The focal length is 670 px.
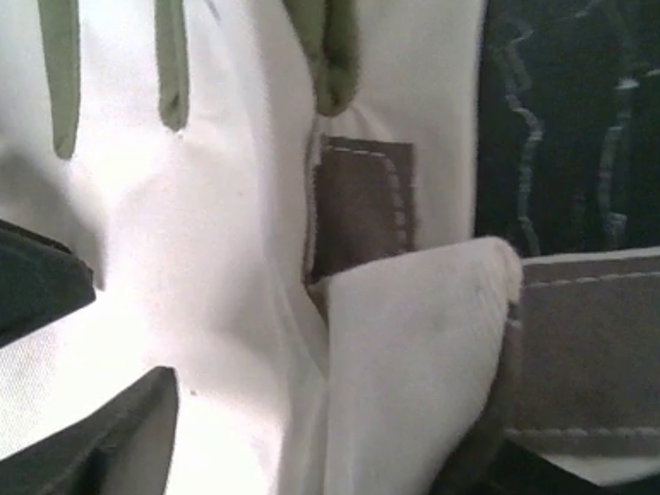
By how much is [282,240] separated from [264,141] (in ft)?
0.074

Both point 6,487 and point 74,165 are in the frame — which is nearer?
point 6,487

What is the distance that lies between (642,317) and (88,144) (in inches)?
5.43

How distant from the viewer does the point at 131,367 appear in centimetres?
17.7

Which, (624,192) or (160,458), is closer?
(160,458)

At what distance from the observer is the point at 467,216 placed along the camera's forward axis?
156mm

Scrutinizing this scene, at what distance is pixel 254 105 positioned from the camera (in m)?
0.153

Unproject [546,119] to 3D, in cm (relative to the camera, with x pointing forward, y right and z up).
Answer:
(15.4, 4.8, 2.8)

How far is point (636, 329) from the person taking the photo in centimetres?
14.4

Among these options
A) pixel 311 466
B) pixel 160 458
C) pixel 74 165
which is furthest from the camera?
pixel 74 165

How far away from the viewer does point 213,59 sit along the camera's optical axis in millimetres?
160

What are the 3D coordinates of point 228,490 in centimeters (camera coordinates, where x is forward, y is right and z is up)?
(16.8, -2.6, -6.3)

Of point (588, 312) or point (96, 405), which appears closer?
point (588, 312)

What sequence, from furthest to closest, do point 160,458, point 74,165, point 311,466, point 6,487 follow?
point 74,165
point 311,466
point 160,458
point 6,487

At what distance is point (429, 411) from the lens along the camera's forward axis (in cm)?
9.7

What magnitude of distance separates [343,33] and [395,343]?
8.7 centimetres

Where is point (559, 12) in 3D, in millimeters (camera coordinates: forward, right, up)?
(155, 51, 52)

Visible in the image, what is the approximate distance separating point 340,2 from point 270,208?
5.1 cm

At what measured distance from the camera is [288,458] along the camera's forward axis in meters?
0.151

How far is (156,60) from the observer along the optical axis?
165mm

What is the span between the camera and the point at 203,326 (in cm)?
16.9

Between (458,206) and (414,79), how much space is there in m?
0.031

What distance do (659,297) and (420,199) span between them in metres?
0.055
